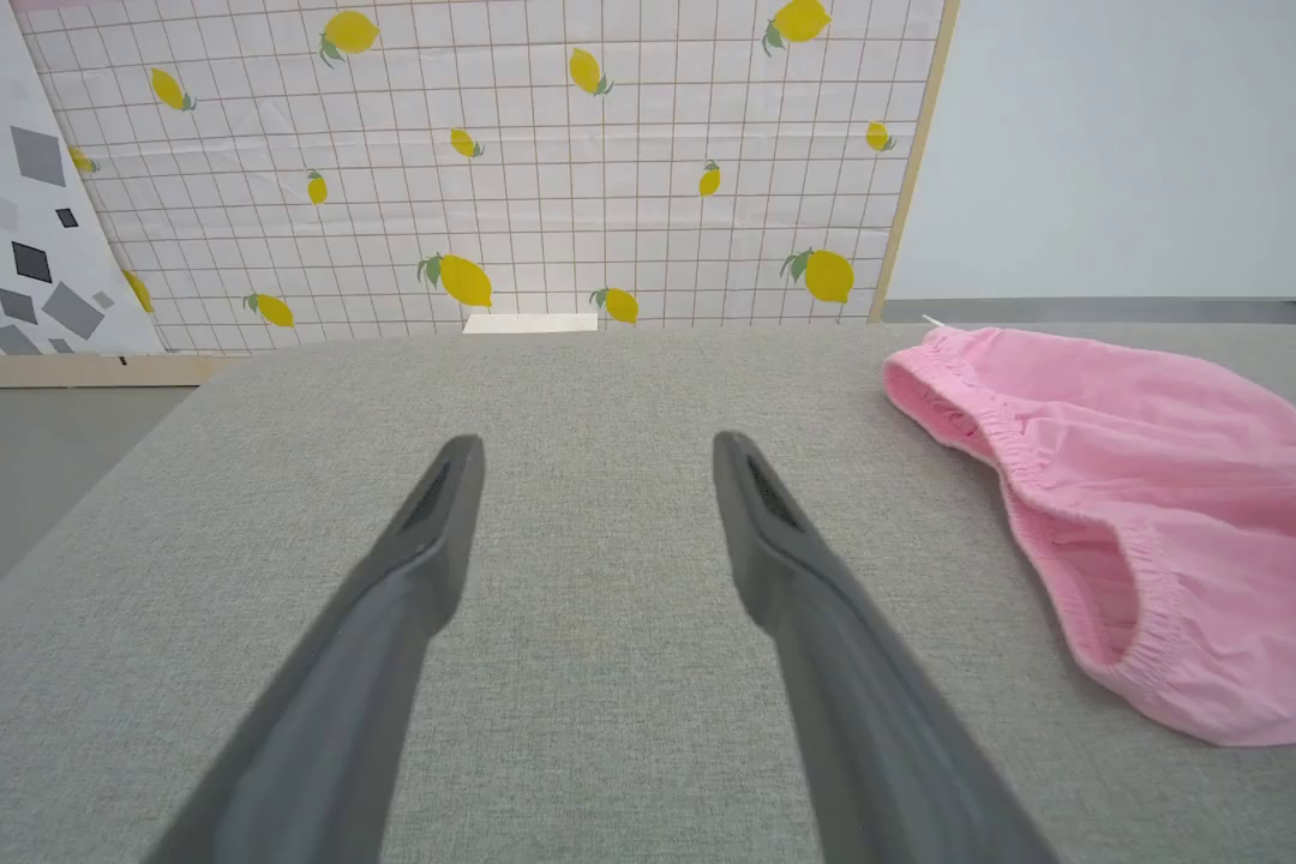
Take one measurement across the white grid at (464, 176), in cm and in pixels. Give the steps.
Physical size ~ 123.5 cm
Edges: (89, 176), (901, 176)
Size in the image = 901 - 89 = 812 px
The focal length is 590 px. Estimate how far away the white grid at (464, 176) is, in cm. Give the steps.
Depth = focal length * physical size / size in the image = 590 * 123.5 / 812 = 89.7 cm
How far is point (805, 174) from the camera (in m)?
0.857
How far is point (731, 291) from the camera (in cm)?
96.6
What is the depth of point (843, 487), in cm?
29.6
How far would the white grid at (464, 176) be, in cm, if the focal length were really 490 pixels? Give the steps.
Depth = focal length * physical size / size in the image = 490 * 123.5 / 812 = 74.5 cm
